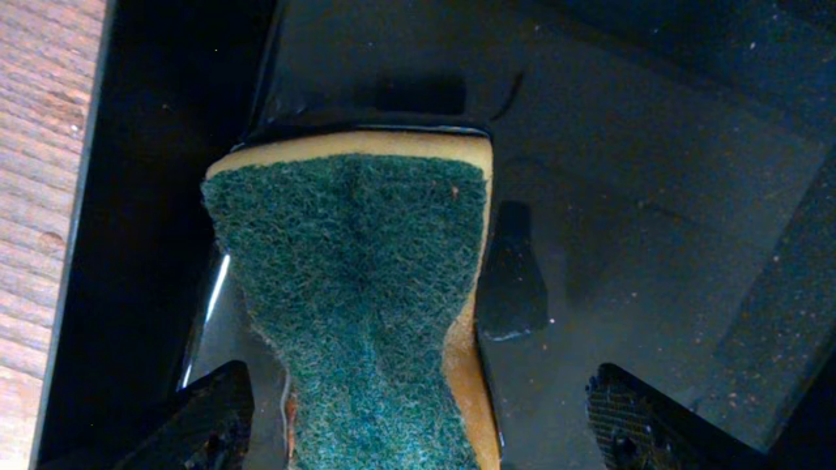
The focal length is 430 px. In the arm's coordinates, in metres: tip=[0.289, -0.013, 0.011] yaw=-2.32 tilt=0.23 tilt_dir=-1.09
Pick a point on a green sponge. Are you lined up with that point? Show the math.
Green sponge: pixel (353, 300)
Going straight down, the gripper lands at: (416, 385)
Gap right in the image ≈ -0.013 m
Gap up in the image ≈ 0.022 m
Image right, in the arm's axes = (cos(yaw), sin(yaw)) = (cos(-2.32), sin(-2.32)) = (-0.681, -0.732)
Image up, in the arm's axes = (-sin(yaw), cos(yaw)) = (0.732, -0.681)
Move = gap right × image right + gap up × image up = -0.013 × (-0.681, -0.732) + 0.022 × (0.732, -0.681) = (0.025, -0.005) m
Goal = tip + move = (0.289, -0.013) + (0.025, -0.005) = (0.314, -0.018) m
Distance to move = √(0.025² + (-0.005)²) = 0.025 m
Lined up (within 0.02 m)? 0.025 ≥ 0.02, so no
